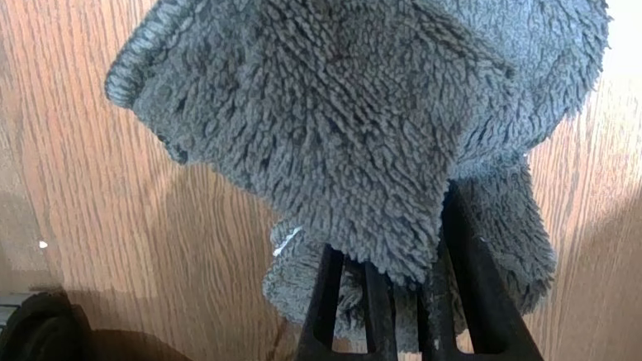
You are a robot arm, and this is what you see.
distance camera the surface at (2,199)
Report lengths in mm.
531 mm

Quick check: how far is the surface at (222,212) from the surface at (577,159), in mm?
318 mm

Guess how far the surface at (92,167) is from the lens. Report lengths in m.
0.511 m

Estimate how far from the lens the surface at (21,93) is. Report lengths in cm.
48.8 cm

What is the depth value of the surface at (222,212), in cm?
51.9 cm

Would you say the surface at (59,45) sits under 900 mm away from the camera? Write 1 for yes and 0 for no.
1

